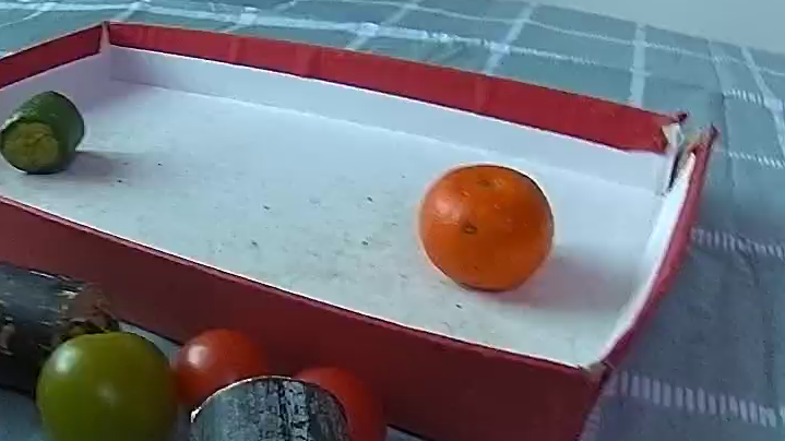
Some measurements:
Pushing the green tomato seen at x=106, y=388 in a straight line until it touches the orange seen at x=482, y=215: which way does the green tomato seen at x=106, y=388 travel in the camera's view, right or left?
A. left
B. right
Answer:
B
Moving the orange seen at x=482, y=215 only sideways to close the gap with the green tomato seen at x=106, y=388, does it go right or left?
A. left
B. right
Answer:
A
